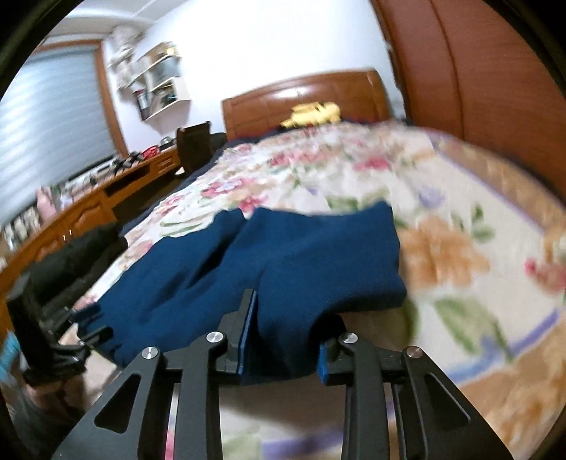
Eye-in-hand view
Input: Report the depth value at the spot at (289, 82). Report lengths in feet. Round it.
Output: 5
Input: Quick check: how far is the spot at (250, 47) from the spot at (148, 125) (feet)? Round it.
Output: 4
Input: Let me know the depth of the spot at (128, 88). Report lengths in feet. Round it.
Output: 5
